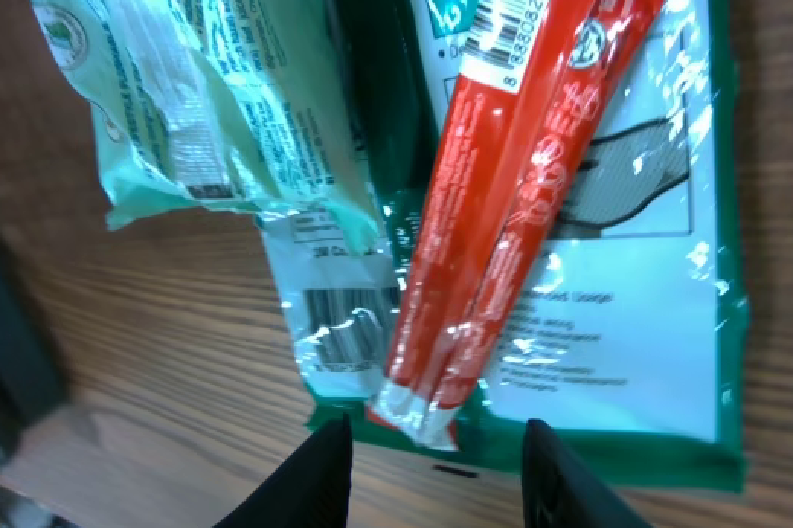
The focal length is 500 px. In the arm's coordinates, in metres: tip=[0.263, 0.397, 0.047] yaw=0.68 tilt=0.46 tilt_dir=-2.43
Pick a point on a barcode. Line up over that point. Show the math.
Barcode: at (351, 313)
Spot straight below the gripper: (499, 345)
Offset right in the image ~ -0.050 m
Offset up in the image ~ -0.009 m (as if seen from straight overhead; perspective puts the point's pixel above the landing spot)
Image right, in the arm's axes = (cos(yaw), sin(yaw)) = (cos(0.68), sin(0.68)) = (0.778, 0.629)
Image up, in the arm's axes = (-sin(yaw), cos(yaw)) = (-0.629, 0.778)
Move = offset right * image right + offset up * image up = -0.050 * (0.778, 0.629) + (-0.009) * (-0.629, 0.778) = (-0.033, -0.038) m
New position = tip + move = (0.263, 0.397) + (-0.033, -0.038) = (0.230, 0.359) m
Length of the move = sqrt((-0.033)**2 + (-0.038)**2) = 0.050 m
Lined up before the move (within 0.02 m)? 0.050 >= 0.02, so no
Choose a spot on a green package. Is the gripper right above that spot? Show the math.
Green package: at (199, 63)
Spot straight below the gripper: (499, 345)
Offset right in the image ~ -0.058 m
Offset up in the image ~ 0.065 m
Image right, in the arm's axes = (cos(yaw), sin(yaw)) = (cos(0.68), sin(0.68)) = (0.778, 0.629)
Image up, in the arm's axes = (-sin(yaw), cos(yaw)) = (-0.629, 0.778)
Move = offset right * image right + offset up * image up = -0.058 * (0.778, 0.629) + 0.065 * (-0.629, 0.778) = (-0.086, 0.014) m
New position = tip + move = (0.263, 0.397) + (-0.086, 0.014) = (0.177, 0.411) m
Length of the move = sqrt((-0.086)**2 + 0.014**2) = 0.087 m
Lined up (within 0.02 m)? 0.087 >= 0.02, so no
